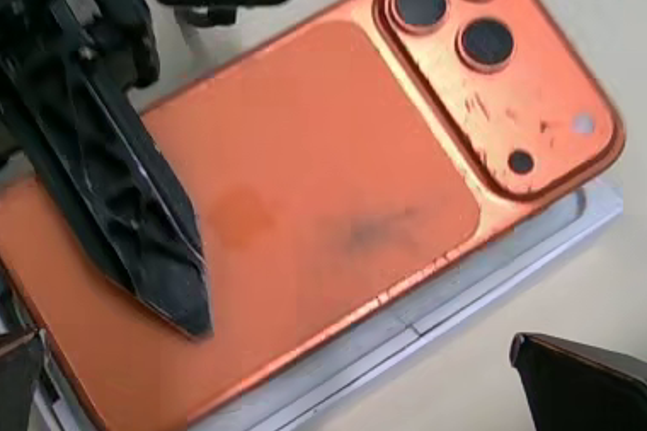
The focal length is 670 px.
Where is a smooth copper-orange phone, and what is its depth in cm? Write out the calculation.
Position in the image: (421, 116)
Opposite edges: (233, 61), (379, 307)
Apparent size = sqrt((379 - 233)**2 + (307 - 61)**2) = 286 px
Actual size ~ 7.6 cm
Depth = focal length * actual size / apparent size = 670 * 7.6 / 286 = 17.8 cm
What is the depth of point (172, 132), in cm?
17.6
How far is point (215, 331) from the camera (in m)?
0.166
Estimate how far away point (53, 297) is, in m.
0.164
